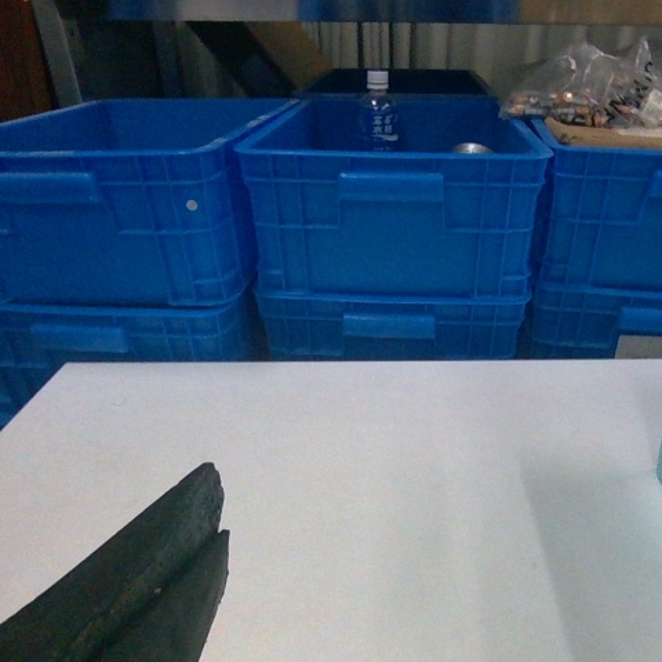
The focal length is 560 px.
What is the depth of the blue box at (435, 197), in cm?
57.0
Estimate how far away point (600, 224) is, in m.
0.61
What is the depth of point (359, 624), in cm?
34.0
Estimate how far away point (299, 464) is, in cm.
46.7
